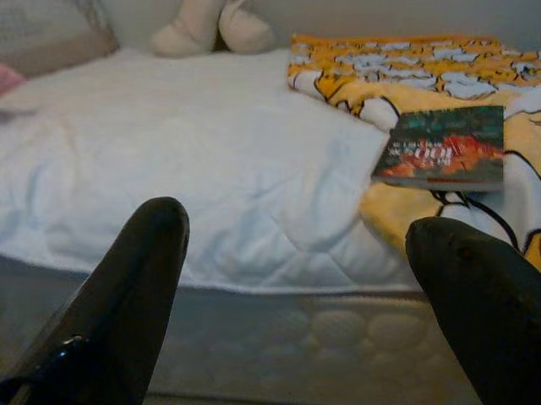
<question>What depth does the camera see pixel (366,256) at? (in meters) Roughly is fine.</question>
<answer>0.38 m.</answer>
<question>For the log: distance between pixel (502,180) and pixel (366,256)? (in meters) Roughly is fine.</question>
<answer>0.16 m.</answer>
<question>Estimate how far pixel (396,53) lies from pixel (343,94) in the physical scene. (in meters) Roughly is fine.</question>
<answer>0.59 m.</answer>
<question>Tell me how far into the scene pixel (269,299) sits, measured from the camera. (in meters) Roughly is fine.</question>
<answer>0.39 m.</answer>
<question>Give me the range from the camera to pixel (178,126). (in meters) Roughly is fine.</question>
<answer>0.62 m.</answer>
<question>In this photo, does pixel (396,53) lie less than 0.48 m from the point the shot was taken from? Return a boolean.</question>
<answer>False</answer>
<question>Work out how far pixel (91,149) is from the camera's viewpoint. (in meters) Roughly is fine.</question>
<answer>0.54 m.</answer>
